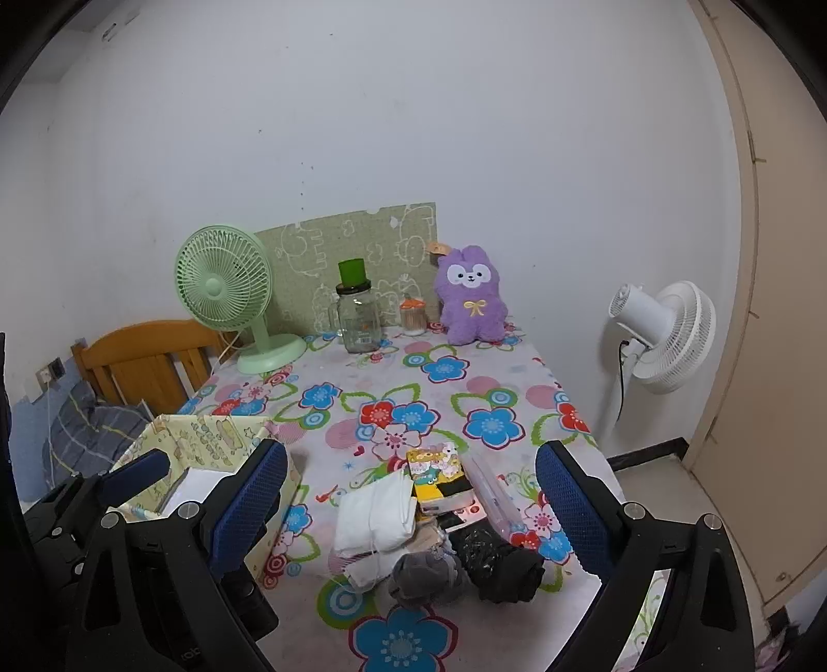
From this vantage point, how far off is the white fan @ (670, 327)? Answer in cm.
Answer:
54.5 centimetres.
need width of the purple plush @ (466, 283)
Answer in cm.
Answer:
11.7 centimetres.
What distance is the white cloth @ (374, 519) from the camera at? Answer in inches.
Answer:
9.5 inches.
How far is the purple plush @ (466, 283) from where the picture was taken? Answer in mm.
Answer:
624 millimetres.
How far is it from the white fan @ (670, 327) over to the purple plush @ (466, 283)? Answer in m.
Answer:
0.494 metres.
